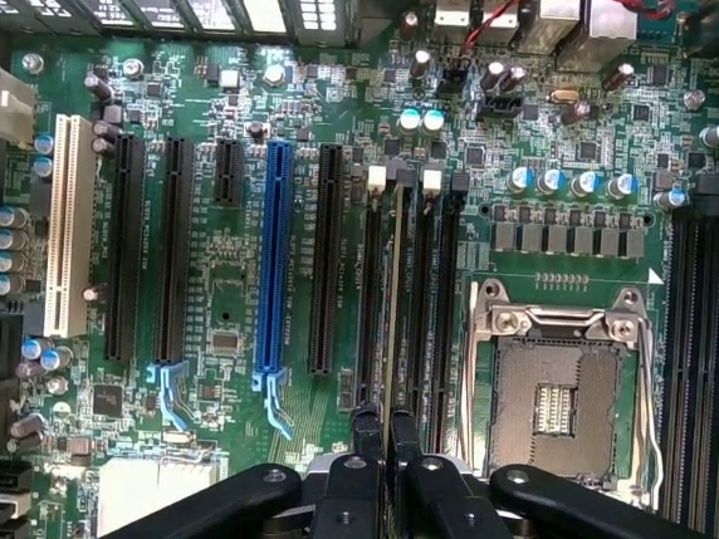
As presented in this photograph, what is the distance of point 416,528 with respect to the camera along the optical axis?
0.330 feet

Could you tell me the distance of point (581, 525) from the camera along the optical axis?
0.088 meters

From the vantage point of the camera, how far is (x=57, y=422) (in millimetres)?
196

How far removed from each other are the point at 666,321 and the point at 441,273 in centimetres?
9.5

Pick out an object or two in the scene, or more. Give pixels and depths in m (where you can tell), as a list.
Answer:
- open processor socket (557,393): 0.199 m
- motherboard (229,266): 0.200 m
- ram (394,305)

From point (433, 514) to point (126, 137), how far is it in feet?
0.571

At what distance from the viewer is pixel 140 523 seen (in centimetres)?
8.1

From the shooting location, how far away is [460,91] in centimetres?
20.0

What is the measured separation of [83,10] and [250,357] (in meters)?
0.147

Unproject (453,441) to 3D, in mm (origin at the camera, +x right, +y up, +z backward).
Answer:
(37, -69, -196)

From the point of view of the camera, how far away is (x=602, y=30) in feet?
0.576

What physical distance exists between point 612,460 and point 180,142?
212 mm

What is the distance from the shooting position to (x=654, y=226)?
0.203m

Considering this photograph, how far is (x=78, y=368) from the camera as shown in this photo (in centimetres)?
19.7

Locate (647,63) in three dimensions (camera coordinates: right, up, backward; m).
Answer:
(0.117, 0.083, -0.206)
